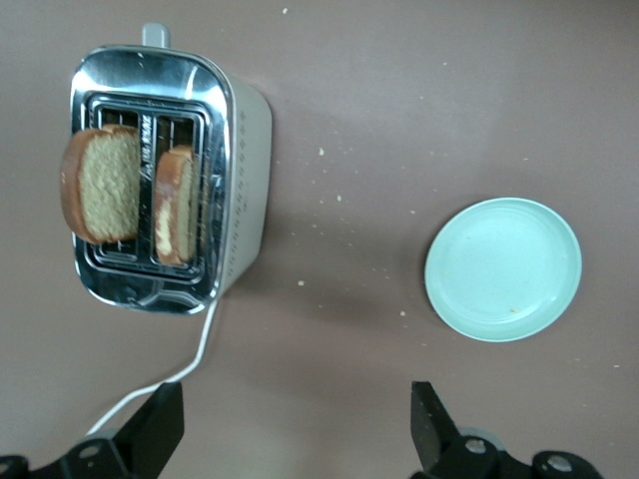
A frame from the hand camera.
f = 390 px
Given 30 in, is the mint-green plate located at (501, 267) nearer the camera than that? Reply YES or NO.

YES.

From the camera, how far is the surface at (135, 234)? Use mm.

About 385 mm.

